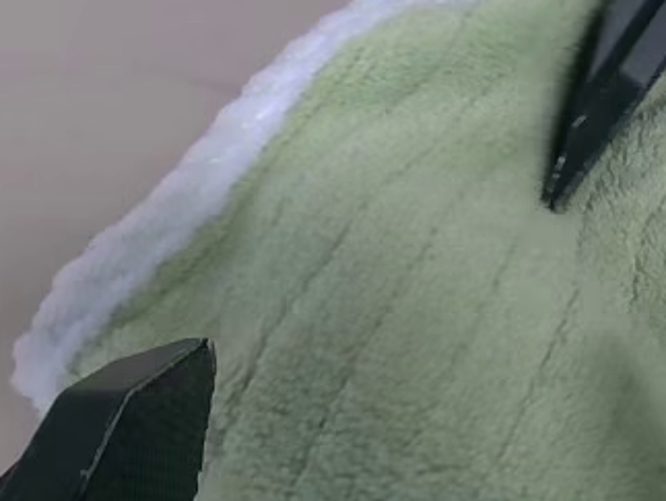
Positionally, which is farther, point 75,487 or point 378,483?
point 378,483

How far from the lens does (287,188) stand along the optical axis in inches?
5.31

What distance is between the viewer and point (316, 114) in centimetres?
14.3

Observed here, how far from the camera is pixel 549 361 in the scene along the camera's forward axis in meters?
0.122

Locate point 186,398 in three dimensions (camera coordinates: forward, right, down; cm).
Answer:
(9.3, -1.7, 1.7)

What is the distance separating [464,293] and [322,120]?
0.041 metres

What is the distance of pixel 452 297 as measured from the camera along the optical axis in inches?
4.86

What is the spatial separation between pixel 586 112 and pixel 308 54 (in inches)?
1.99

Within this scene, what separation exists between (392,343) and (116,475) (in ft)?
0.187

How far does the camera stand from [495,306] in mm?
124

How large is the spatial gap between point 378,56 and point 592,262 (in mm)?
53

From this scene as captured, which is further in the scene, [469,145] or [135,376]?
[469,145]

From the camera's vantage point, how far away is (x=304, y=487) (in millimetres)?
113

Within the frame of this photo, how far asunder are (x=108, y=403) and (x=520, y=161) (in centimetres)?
9.2

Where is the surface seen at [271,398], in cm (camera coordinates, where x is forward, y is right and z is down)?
(11.8, -0.9, 2.2)

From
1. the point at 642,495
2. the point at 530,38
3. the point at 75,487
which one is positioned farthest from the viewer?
the point at 530,38

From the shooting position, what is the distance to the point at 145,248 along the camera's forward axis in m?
0.133

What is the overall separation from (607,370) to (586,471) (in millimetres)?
18

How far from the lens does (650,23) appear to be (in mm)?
141

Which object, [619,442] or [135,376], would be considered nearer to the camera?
[135,376]

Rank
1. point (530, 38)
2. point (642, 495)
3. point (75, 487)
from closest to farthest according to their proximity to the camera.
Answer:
point (75, 487), point (642, 495), point (530, 38)

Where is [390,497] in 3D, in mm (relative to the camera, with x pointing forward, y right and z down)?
(110, 8, 34)

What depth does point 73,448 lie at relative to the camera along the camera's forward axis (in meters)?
0.070
